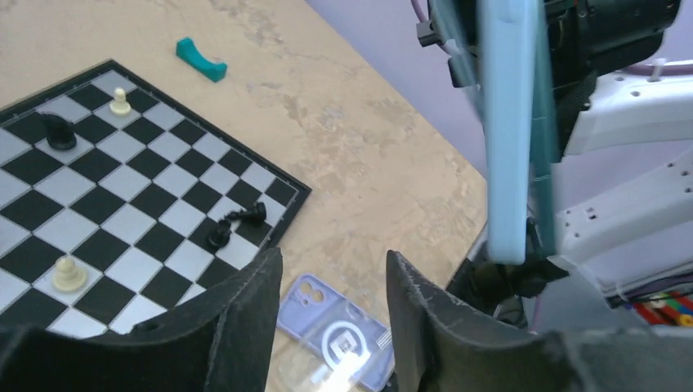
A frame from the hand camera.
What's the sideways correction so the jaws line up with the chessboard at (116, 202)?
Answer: 237 millimetres to the left or so.
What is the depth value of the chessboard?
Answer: I'd say 362 millimetres.
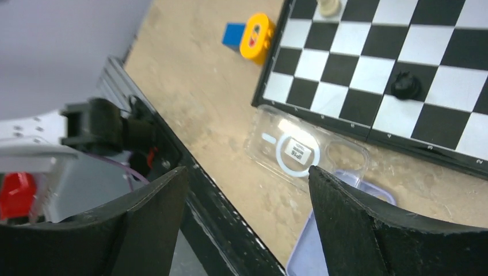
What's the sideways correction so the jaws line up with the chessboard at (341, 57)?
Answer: 108 millimetres to the right or so.
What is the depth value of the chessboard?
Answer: I'd say 282 millimetres.
